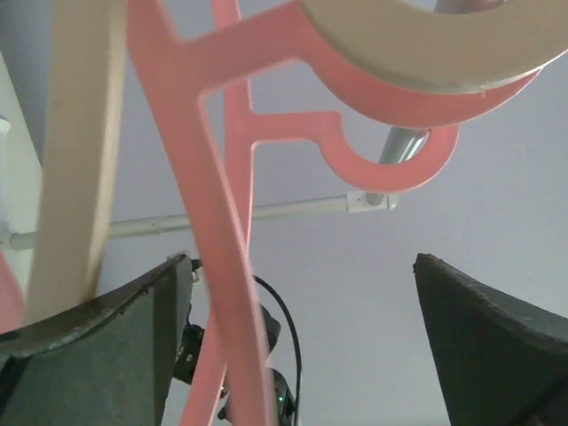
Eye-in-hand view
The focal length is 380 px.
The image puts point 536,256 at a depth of 70.7 centimeters.
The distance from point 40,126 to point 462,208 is 77.4 centimeters.
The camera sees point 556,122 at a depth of 64.2 centimeters.
